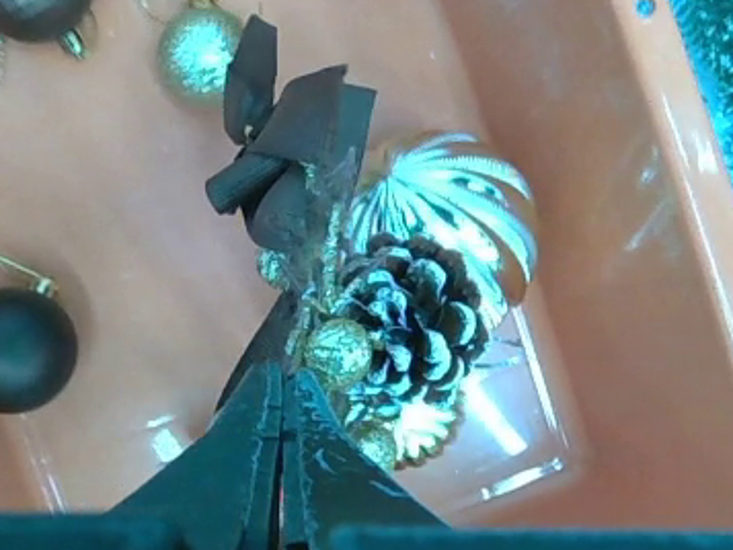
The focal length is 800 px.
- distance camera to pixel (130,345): 31.5 cm.
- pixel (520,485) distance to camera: 33.3 cm.
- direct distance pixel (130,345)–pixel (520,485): 16.9 cm.
